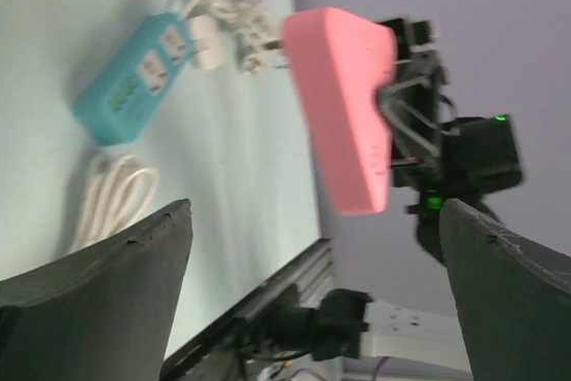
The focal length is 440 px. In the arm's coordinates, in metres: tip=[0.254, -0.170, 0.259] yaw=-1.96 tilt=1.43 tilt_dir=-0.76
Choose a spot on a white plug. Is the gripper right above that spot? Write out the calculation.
White plug: at (209, 53)
Spot straight below the gripper: left of the image
Gap right in the image ≈ 0.262 m
Gap up in the image ≈ 0.257 m
Image right, in the arm's axes = (cos(yaw), sin(yaw)) = (cos(-1.96), sin(-1.96)) = (-0.379, -0.925)
Image up, in the arm's axes = (-sin(yaw), cos(yaw)) = (0.925, -0.379)
Move = gap right × image right + gap up × image up = 0.262 × (-0.379, -0.925) + 0.257 × (0.925, -0.379) = (0.138, -0.340) m
Target = tip + move = (0.254, -0.170) + (0.138, -0.340) = (0.392, -0.510) m
Distance to move = √(0.138² + (-0.340)²) = 0.367 m
Lined up (within 0.02 m)? 0.367 ≥ 0.02, so no
